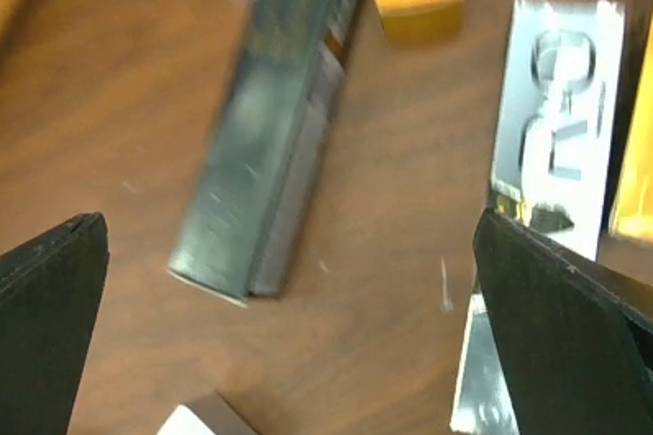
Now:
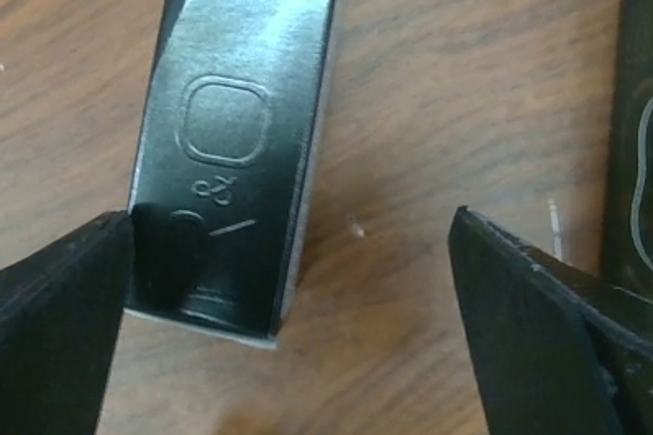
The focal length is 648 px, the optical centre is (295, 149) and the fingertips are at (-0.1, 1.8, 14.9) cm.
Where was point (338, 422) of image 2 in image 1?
[298, 385]
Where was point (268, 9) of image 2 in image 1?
[265, 119]
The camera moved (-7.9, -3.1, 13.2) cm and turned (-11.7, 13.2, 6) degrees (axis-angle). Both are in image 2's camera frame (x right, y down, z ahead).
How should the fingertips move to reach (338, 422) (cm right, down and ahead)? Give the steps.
Same point in image 1: (298, 385)
Lens distortion: small
Corrected for the turn = (298, 385) rotated by (11.7, -13.2, -6) degrees = (167, 253)
Shift in x = 167 - 338 = -171 px
Pixels from centre = 167 - 295 = -128 px
Depth = (focal length * move right - pixels from centre * move ahead) / shift = (648 * (-7.9) - (-128) * 13.2) / (-171) = (-5119.2 - (-1689.6)) / (-171) = -3429.6 / (-171) = 20.1 cm
Right of the camera = (x - centre x) * depth / focal length = (338 - 295) * 20.1 / 648 = 1.3 cm
Down from the camera = (y - centre y) * depth / focal length = (422 - 149) * 20.1 / 648 = 8.5 cm
Offset = (right, down, depth) - fingertips = (1.3, 8.5, 20.1) - (-0.1, 1.8, 14.9) = (1.4, 6.7, 5.2) cm
Would the fingertips close on that exact spot? no
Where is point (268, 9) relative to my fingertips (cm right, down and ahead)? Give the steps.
Same point in image 1: (265, 119)
Lens distortion: small
Corrected for the turn = (265, 119) rotated by (11.7, -13.2, -6) degrees = (97, -9)
Shift in x = 97 - 268 = -171 px
Pixels from centre = 97 - 295 = -198 px
Depth = (focal length * move right - pixels from centre * move ahead) / shift = (648 * (-7.9) - (-198) * 13.2) / (-171) = (-5119.2 - (-2613.6)) / (-171) = -2505.6 / (-171) = 14.7 cm
Right of the camera = (x - centre x) * depth / focal length = (268 - 295) * 14.7 / 648 = -0.6 cm
Down from the camera = (y - centre y) * depth / focal length = (9 - 149) * 14.7 / 648 = -3.2 cm
Offset = (right, down, depth) - fingertips = (-0.6, -3.2, 14.7) - (-0.1, 1.8, 14.9) = (-0.5, -5.0, -0.2) cm
Would the fingertips close on that exact spot? no
